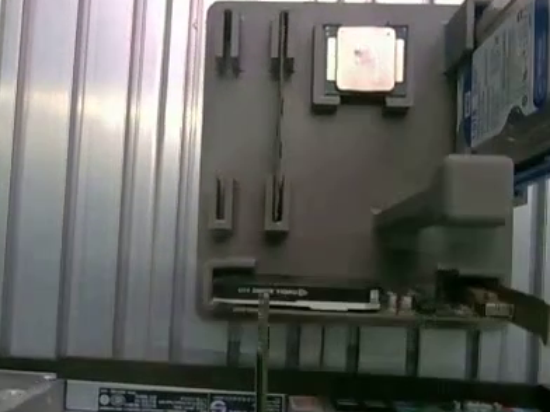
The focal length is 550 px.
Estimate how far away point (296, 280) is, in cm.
30.8
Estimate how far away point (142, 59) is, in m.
0.384
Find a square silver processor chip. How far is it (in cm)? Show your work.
Position in the image: (368, 52)
Edge pixels: (336, 59), (401, 59)
Size in pixels = 401 - 336 = 65 px
Real size ≈ 4.3 cm
Depth = focal length · real size / size in pixels = 550 · 4.3 / 65 = 36.4 cm
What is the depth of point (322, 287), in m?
0.294
